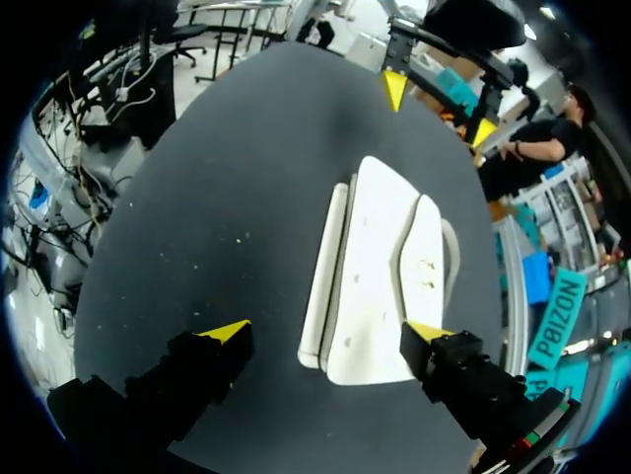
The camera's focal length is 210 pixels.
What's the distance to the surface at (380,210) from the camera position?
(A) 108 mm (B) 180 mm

B

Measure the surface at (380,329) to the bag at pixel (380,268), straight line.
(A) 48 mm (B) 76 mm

A

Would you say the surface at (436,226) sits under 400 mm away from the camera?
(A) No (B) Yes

B

